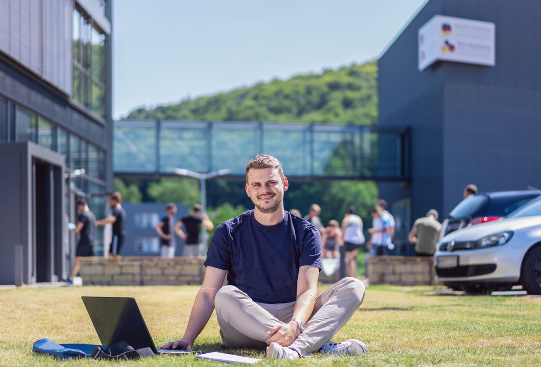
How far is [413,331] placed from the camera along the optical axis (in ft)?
18.2

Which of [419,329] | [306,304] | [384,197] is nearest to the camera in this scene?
[306,304]

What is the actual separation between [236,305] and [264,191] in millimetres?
753

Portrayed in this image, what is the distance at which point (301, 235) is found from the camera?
14.4ft

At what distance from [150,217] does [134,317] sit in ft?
220

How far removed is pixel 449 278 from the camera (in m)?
10.7

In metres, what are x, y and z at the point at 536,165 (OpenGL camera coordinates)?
(11.97, 0.80, -29.47)

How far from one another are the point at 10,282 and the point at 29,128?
473 centimetres

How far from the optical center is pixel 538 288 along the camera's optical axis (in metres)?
9.58

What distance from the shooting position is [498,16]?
29656 millimetres

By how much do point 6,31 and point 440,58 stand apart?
19.7 m

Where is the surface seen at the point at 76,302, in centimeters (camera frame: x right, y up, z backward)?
(-270, -166, -912)

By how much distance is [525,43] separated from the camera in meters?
29.8

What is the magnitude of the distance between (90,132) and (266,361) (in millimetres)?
19783

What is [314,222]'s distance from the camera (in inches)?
704

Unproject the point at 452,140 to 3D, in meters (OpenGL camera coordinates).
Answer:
(8.13, 1.91, -29.22)

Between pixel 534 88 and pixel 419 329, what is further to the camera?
pixel 534 88

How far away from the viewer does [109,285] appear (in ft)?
47.2

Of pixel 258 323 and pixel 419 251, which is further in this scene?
pixel 419 251

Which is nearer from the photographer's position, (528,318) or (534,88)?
(528,318)

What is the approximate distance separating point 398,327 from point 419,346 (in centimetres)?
136

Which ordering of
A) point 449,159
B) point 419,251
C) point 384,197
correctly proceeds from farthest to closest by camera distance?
1. point 384,197
2. point 449,159
3. point 419,251

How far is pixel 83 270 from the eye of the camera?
14266 millimetres
